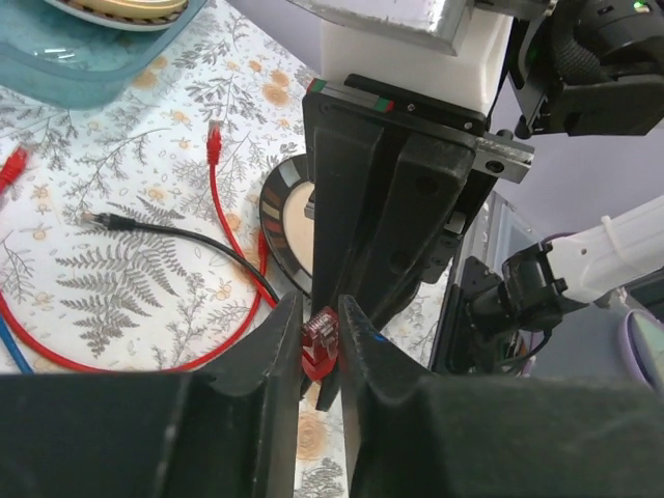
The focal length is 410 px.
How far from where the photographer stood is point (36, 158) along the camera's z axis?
366 millimetres

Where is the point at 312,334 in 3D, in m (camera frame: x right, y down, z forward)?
(-0.004, 0.029, 0.146)

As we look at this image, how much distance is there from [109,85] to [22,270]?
18.8cm

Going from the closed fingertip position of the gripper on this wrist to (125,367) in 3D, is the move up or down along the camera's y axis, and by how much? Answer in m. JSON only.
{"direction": "down", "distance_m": 0.074}

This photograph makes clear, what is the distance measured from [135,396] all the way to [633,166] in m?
0.775

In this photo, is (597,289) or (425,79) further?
(597,289)

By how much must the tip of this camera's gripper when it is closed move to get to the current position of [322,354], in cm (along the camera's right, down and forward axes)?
(0.1, 2.0, 0.2)

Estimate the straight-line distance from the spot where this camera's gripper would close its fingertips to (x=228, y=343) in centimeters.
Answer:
23.9

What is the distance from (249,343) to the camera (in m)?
0.094

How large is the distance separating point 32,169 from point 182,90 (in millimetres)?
200

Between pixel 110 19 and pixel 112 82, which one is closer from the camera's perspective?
pixel 112 82

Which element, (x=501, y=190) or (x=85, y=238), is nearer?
(x=85, y=238)

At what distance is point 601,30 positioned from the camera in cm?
17.7

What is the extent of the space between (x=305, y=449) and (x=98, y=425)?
0.370 metres

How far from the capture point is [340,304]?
0.424 ft

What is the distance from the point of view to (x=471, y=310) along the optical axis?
1.740ft

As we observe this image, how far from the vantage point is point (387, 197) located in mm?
139

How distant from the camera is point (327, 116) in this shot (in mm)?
134

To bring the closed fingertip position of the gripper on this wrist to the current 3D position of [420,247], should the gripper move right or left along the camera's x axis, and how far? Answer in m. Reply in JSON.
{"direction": "right", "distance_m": 0.036}

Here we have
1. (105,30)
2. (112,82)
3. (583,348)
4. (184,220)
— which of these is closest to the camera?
(112,82)

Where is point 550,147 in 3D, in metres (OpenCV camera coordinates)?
(0.367, -0.170, 0.653)

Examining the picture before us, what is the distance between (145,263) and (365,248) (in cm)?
28.0

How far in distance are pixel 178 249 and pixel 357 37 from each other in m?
0.310

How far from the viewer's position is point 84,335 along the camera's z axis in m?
0.320

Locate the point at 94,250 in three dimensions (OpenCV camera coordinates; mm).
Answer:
(-201, -2, 354)

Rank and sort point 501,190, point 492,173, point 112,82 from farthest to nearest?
point 501,190, point 112,82, point 492,173

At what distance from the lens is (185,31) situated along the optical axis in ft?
1.784
